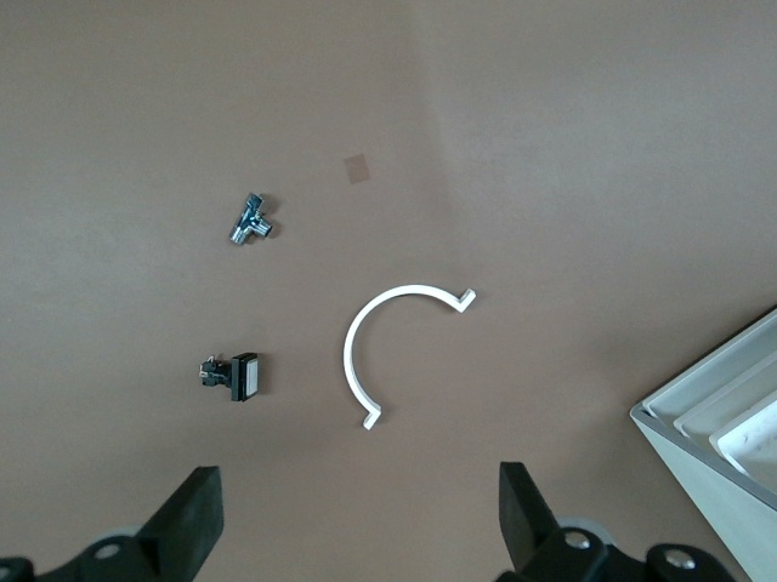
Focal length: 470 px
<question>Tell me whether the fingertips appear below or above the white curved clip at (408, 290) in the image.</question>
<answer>The fingertips appear below the white curved clip at (408, 290) in the image.</answer>
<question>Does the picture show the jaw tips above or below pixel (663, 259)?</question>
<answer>In the picture, the jaw tips are below pixel (663, 259).</answer>
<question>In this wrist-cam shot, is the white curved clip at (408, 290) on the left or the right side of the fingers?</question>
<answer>Right, no doubt.</answer>
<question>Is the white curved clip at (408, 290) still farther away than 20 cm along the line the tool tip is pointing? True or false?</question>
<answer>True.</answer>
